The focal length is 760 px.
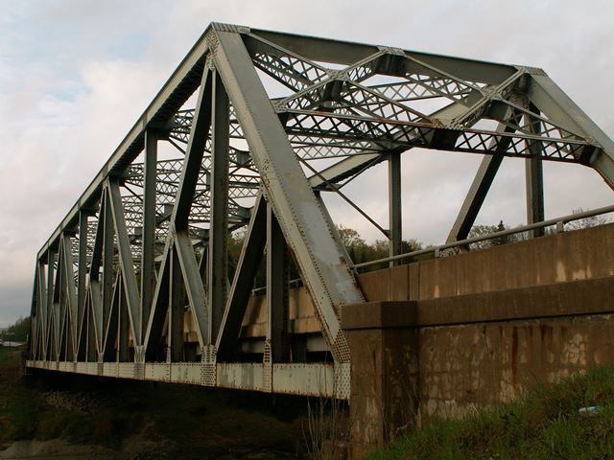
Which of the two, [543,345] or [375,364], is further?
[375,364]

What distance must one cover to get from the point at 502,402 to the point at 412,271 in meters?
2.59

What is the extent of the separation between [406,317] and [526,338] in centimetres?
154

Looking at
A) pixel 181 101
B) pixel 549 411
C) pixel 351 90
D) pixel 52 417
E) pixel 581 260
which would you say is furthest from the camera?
pixel 52 417

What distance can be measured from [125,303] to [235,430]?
14.2 m

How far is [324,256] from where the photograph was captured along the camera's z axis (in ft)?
32.4

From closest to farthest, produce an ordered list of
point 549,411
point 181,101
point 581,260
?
1. point 549,411
2. point 581,260
3. point 181,101

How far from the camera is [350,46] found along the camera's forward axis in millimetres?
15703

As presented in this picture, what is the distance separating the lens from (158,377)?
17312 mm

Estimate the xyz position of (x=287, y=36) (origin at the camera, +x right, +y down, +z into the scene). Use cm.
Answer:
(-39, -383, 1506)

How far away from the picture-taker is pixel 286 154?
1141cm

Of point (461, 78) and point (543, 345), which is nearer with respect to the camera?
point (543, 345)

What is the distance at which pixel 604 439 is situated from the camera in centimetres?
498

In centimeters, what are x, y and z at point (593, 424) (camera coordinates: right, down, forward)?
(196, 133, 521)

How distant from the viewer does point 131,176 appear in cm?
2675

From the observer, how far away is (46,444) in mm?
34375

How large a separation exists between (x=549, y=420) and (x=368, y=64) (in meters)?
11.2

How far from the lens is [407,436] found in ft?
24.2

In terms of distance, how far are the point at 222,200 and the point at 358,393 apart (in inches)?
280

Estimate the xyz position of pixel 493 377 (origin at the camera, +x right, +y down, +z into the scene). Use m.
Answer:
(1.73, 1.36, 7.03)

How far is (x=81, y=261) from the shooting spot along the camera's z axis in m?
34.8

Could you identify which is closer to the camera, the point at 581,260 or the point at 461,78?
the point at 581,260

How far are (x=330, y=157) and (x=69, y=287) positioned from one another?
670 inches
